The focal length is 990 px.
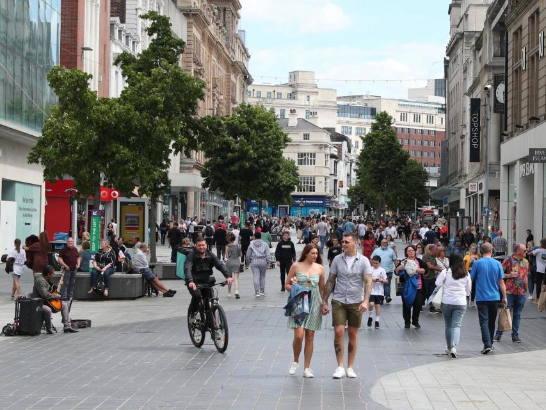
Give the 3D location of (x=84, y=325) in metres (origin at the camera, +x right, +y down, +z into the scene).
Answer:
(-3.26, 2.07, 17.15)

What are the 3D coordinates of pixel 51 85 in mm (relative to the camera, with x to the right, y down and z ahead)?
(-6524, -3517, 29274)

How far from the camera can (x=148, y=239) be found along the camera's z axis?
47.3m

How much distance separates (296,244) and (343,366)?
4954 cm

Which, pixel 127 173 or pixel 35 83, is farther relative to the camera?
pixel 35 83

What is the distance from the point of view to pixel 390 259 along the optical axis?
20.4 meters

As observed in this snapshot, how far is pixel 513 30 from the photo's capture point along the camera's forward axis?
4305 centimetres

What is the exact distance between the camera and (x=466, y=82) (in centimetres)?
7840

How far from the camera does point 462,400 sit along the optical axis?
32.2ft

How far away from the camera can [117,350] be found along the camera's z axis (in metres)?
14.0

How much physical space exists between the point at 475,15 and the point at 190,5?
74.2ft

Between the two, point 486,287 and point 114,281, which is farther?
point 114,281

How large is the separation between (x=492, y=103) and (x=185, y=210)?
25324mm

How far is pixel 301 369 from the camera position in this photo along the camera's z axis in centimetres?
1211

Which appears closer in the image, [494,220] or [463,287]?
[463,287]

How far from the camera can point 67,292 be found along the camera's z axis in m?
19.2

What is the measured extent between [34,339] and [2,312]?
14.8 ft

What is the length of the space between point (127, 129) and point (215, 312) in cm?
1706

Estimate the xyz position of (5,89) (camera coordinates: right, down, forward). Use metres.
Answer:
(-9.52, -4.11, 35.38)

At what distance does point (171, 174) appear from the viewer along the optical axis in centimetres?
5832

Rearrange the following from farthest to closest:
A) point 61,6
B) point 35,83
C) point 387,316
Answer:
1. point 61,6
2. point 35,83
3. point 387,316

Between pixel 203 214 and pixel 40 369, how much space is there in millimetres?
64977

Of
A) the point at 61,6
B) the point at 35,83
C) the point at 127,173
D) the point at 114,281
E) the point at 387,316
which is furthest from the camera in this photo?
the point at 61,6
